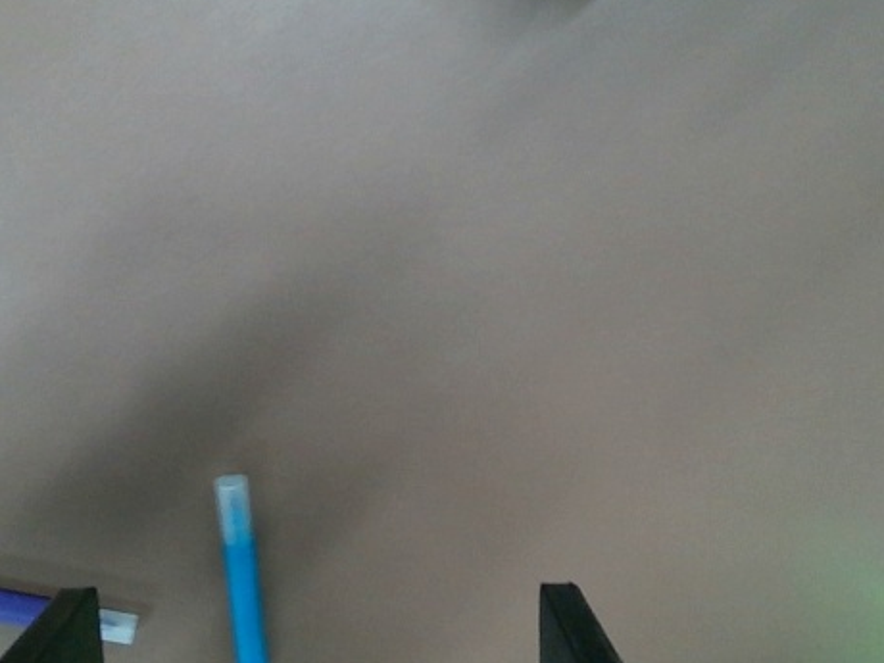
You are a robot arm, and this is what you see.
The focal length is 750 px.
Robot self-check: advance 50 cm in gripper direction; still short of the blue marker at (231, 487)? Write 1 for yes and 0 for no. 0
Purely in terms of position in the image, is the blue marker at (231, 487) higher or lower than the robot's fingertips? higher
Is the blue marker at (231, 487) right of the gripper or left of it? left
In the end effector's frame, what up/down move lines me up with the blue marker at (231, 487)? down: 4.8 cm
